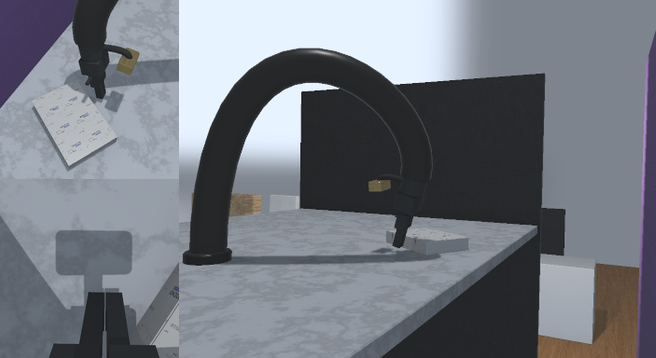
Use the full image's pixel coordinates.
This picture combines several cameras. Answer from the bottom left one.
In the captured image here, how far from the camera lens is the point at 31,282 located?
143mm

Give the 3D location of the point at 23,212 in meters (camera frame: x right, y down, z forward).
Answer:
(-0.049, -0.042, 0.136)

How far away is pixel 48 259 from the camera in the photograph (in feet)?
0.462

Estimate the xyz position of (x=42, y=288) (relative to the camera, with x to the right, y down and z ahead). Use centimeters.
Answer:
(-3.6, 1.5, 14.4)

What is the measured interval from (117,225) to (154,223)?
0.031m

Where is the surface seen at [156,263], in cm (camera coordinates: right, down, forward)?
(5.5, -0.4, 14.3)

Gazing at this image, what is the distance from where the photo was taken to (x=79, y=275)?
143 mm

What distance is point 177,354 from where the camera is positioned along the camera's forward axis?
12.1 centimetres

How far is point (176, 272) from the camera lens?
0.450 feet

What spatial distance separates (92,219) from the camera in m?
0.138

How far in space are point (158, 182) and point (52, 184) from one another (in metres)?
0.084

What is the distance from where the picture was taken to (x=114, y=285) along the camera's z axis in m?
0.145

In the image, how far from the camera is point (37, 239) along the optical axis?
139 mm

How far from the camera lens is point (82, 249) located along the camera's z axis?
141 millimetres
